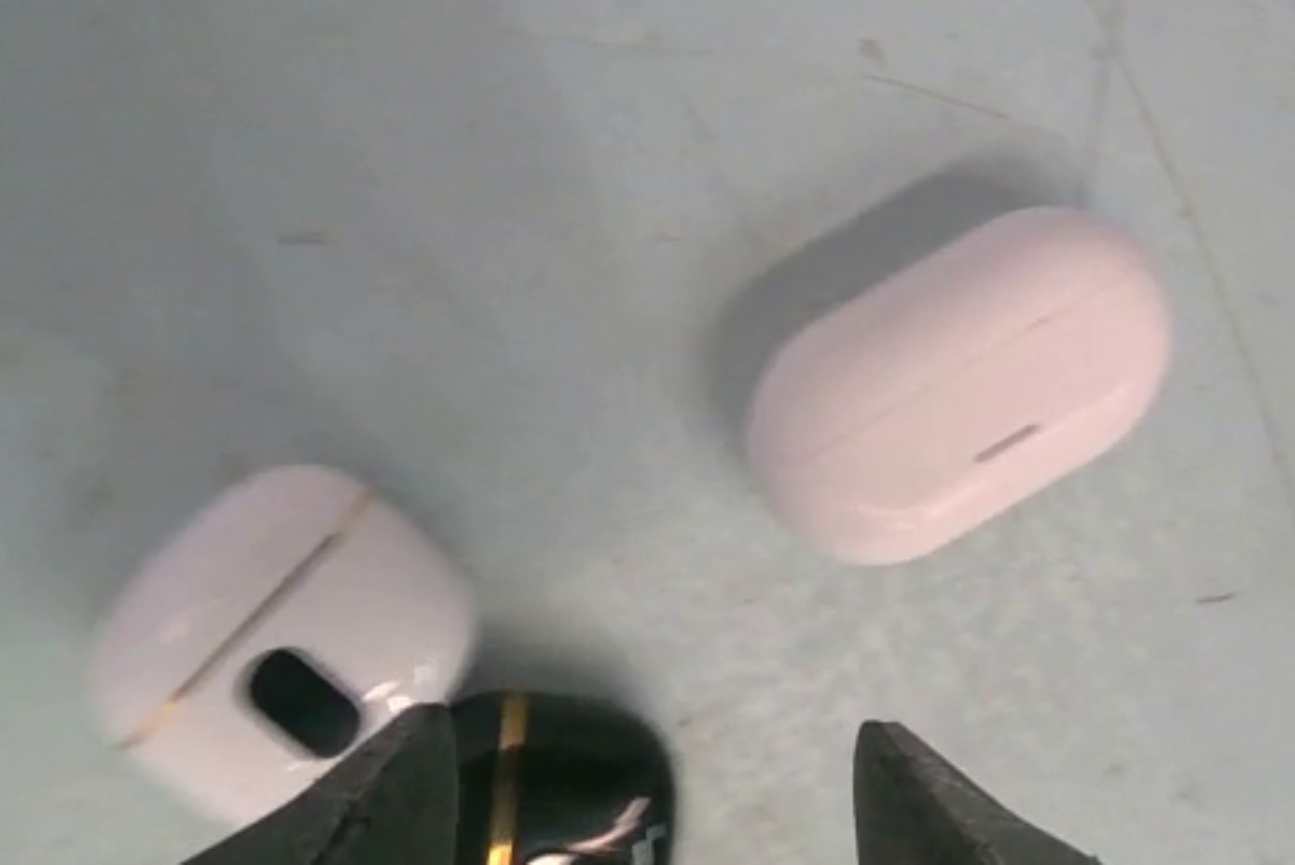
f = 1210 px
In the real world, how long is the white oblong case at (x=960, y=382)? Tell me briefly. The estimated length of the white oblong case at (x=960, y=382) is 2.7 inches.
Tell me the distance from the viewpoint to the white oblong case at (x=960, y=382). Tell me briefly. The estimated depth of the white oblong case at (x=960, y=382) from the camera is 7.1 inches.
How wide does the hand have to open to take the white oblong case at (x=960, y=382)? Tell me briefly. The real width of the white oblong case at (x=960, y=382) is roughly 1.5 inches.
